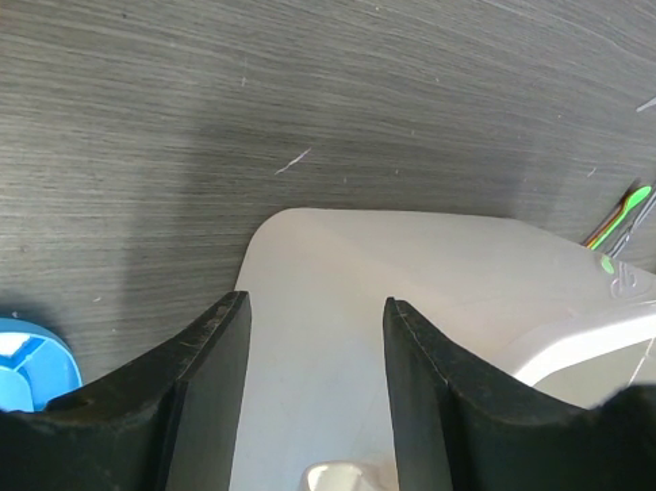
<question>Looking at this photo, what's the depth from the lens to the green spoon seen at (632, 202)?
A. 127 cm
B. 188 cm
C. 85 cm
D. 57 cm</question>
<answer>D. 57 cm</answer>
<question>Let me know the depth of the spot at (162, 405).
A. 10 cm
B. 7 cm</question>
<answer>B. 7 cm</answer>
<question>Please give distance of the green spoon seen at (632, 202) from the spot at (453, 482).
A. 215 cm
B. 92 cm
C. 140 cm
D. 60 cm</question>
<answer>D. 60 cm</answer>
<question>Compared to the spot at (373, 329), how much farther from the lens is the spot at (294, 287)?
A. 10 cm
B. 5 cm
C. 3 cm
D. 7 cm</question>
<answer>B. 5 cm</answer>
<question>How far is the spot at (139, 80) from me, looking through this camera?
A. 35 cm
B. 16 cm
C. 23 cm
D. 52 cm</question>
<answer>C. 23 cm</answer>
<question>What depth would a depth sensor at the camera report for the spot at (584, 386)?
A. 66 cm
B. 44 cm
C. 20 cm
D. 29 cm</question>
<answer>B. 44 cm</answer>
